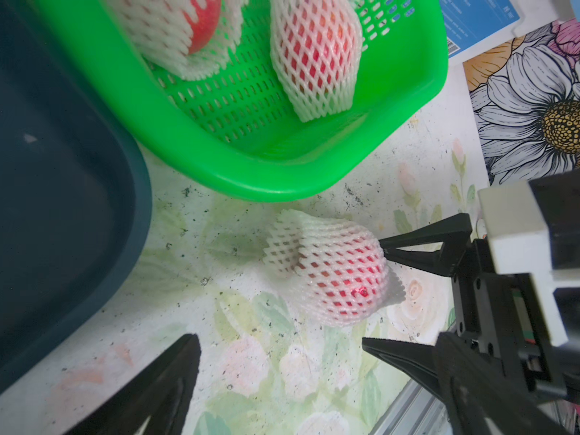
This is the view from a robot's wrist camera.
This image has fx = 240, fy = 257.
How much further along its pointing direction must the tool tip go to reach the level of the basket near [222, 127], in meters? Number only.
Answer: 0.124
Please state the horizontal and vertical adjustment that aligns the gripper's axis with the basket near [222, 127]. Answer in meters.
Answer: left 0.072, then up 0.058
